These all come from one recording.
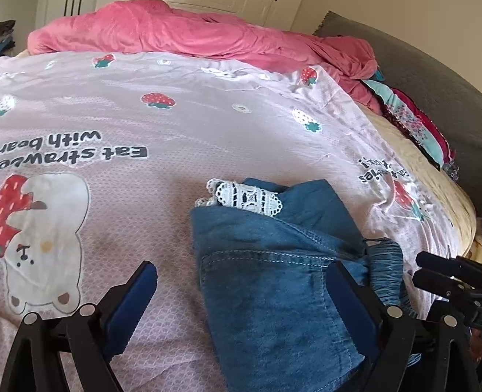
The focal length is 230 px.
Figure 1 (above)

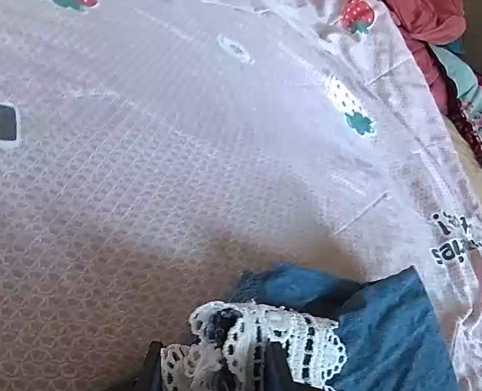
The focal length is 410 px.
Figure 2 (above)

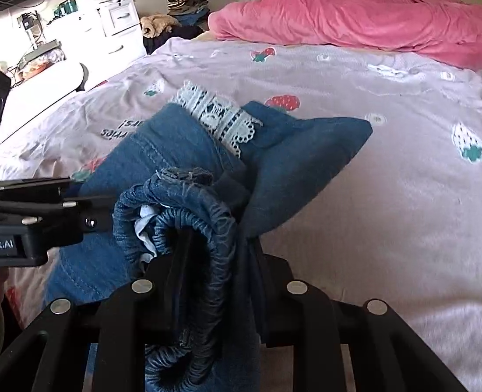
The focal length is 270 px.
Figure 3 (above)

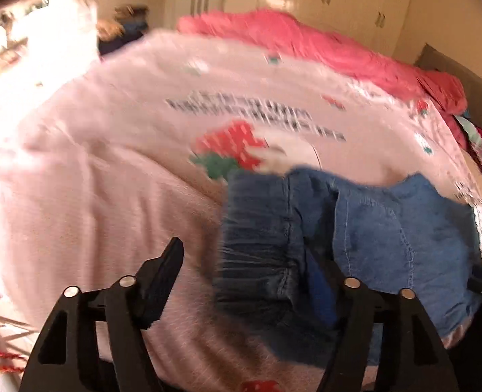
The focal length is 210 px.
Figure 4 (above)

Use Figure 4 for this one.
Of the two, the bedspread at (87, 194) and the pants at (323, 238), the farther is the bedspread.
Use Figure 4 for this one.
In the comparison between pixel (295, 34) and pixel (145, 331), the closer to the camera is pixel (145, 331).
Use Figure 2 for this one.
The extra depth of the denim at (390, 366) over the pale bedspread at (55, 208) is 2.5 cm.
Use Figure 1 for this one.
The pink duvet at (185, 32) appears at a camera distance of 59.3 cm.
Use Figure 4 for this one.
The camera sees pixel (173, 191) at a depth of 16.0 cm.
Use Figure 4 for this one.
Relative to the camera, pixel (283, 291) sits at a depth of 9.4 cm.
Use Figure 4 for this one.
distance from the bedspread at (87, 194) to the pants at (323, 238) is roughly 18.7 cm
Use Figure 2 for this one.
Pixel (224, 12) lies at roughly 37.3 cm from the camera.
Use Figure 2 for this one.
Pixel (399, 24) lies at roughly 100.9 cm from the camera.
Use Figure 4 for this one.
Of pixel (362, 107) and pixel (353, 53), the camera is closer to pixel (362, 107).
